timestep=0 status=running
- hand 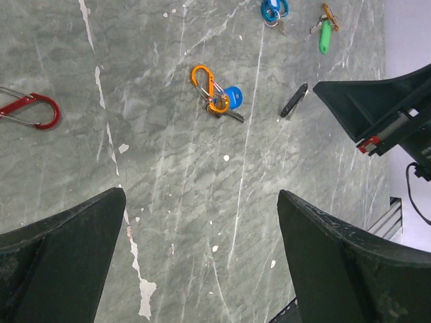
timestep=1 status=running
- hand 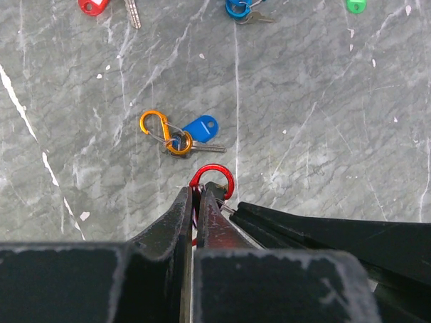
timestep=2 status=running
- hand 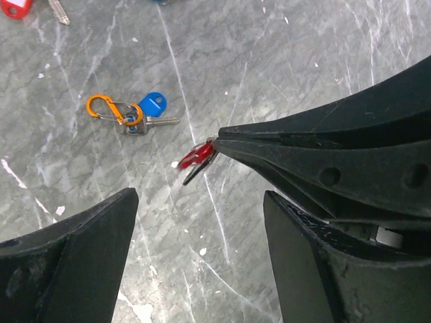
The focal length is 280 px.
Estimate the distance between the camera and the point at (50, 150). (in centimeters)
about 24.4 centimetres

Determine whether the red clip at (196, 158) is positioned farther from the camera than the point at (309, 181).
yes

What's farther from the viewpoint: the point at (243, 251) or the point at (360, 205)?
the point at (243, 251)

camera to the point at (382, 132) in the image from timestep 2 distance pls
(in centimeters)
about 10.0 centimetres

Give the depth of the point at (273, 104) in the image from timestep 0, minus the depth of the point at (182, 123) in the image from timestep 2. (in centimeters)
5.3 centimetres

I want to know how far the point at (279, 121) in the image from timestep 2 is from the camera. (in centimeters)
about 13.8 centimetres

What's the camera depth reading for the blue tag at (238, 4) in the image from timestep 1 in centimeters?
about 25.4 centimetres

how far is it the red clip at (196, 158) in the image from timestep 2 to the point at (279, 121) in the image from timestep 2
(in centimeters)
about 6.8 centimetres

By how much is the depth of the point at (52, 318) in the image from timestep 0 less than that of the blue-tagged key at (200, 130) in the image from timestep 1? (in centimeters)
17.5 centimetres

